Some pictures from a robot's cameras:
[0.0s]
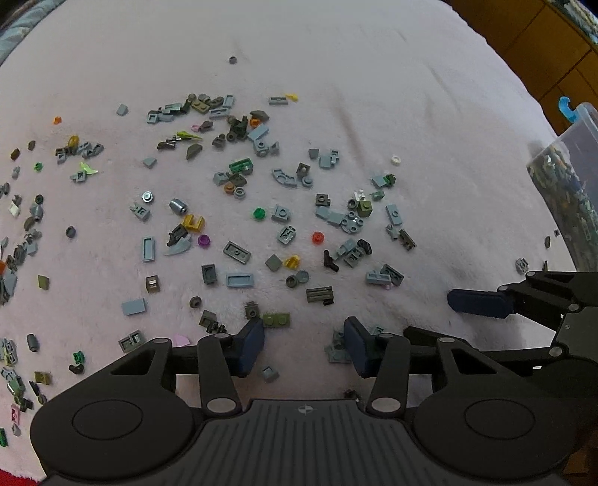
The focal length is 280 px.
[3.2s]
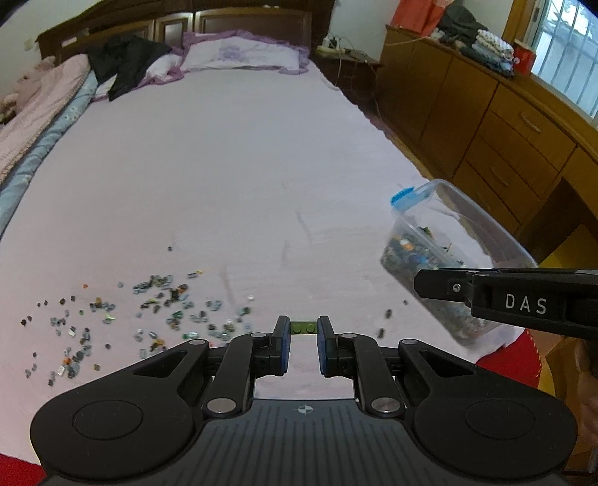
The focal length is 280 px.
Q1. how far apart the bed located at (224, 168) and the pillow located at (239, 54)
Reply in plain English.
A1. Close to 1.21 meters.

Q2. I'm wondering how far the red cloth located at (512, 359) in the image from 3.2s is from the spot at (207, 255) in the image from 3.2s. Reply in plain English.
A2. It's about 0.66 meters.

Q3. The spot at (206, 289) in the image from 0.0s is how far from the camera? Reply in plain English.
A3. Somewhere near 0.16 meters.

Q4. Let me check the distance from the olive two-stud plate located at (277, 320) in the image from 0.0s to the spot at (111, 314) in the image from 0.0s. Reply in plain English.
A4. It's about 0.11 meters.

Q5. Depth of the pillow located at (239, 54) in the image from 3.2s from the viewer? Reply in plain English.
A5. 1.32 meters or so.

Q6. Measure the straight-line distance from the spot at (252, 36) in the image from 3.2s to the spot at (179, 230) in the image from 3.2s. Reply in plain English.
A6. It's about 1.62 meters.

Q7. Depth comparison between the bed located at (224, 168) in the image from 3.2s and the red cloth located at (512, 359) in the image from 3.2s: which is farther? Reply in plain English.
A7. The bed, it's more distant.

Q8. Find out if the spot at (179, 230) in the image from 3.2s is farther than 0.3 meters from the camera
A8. Yep.

